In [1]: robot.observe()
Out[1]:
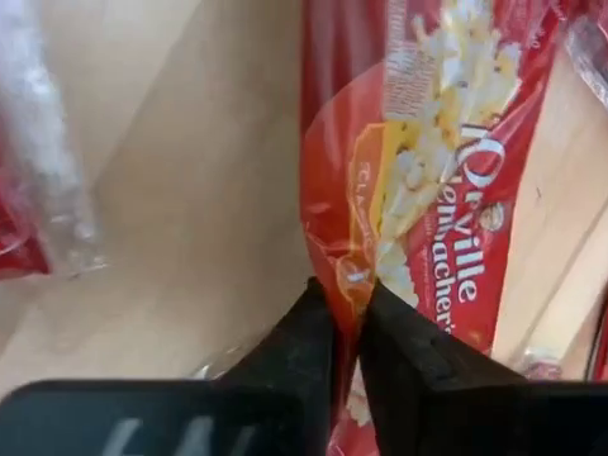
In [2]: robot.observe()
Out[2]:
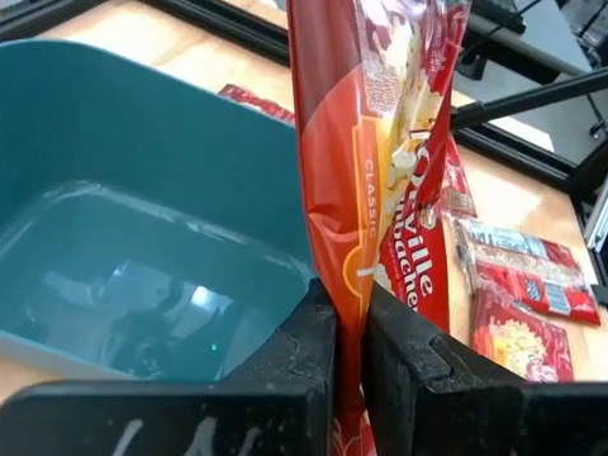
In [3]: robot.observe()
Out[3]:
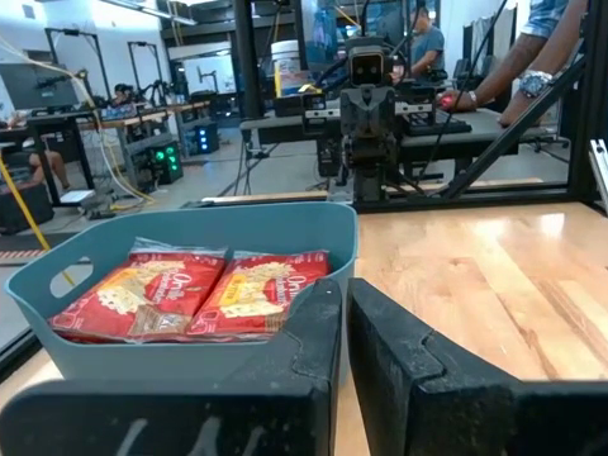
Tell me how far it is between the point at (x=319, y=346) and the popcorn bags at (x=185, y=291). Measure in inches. 12.4 in
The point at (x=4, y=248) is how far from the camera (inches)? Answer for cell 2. 11.3 in
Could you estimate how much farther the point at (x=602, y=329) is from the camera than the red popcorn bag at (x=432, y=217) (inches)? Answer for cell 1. 4.0 in
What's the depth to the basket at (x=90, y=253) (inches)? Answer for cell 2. 12.1 in
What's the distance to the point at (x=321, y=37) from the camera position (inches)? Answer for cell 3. 47.6 in
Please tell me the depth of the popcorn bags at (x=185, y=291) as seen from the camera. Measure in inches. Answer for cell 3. 14.3 in
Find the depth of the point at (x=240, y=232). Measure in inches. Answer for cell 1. 3.9 in
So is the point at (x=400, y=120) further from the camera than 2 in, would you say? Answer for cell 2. Yes
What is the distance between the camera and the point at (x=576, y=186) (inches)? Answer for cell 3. 27.2 in
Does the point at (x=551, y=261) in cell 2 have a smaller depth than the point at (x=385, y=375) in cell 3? No
